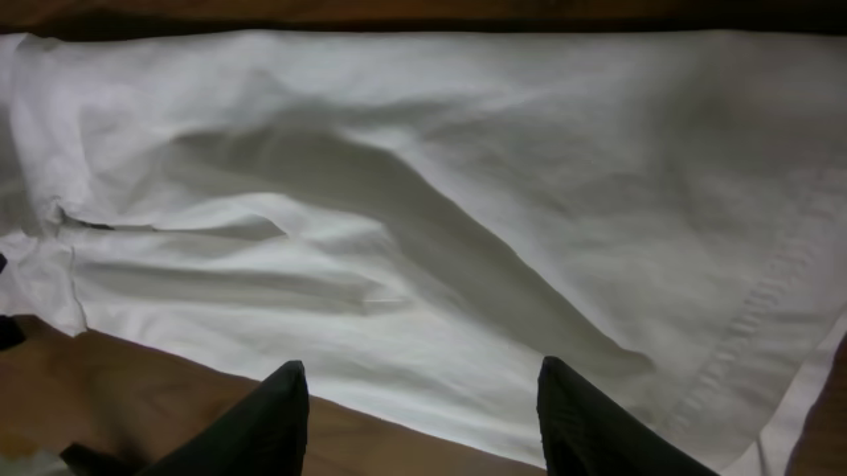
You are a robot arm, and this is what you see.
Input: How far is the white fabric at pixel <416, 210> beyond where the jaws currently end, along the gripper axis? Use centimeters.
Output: 9.2 cm along the approach axis.
